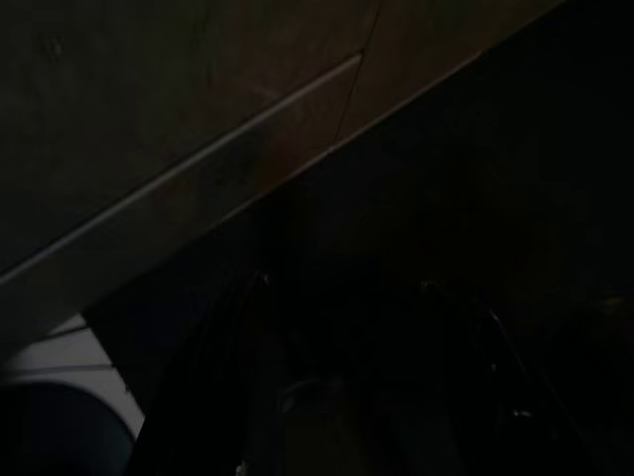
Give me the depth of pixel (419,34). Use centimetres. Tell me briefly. It's about 42.3 cm away.
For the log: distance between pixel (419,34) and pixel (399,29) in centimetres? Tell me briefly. It's about 5.5 cm.
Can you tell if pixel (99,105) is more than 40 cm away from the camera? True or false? false
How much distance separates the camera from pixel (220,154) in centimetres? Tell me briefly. Its depth is about 37.5 cm.
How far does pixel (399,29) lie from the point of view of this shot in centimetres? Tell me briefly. The depth is 38.0 cm.
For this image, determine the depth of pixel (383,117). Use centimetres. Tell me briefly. Approximately 71.2 cm.
